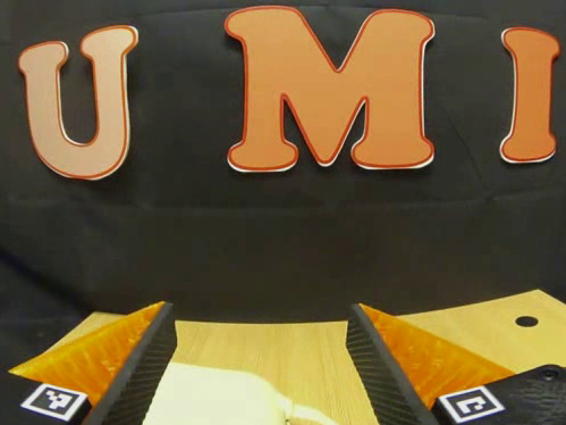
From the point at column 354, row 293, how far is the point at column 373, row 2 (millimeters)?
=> 640 millimeters.
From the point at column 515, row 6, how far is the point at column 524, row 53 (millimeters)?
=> 106 millimeters.
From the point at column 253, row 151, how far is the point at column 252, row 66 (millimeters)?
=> 171 millimeters.
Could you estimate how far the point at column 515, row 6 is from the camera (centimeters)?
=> 46.8 centimeters.
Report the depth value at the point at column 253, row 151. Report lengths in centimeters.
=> 62.8 centimeters.
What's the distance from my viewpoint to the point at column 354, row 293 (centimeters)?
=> 73.9 centimeters.
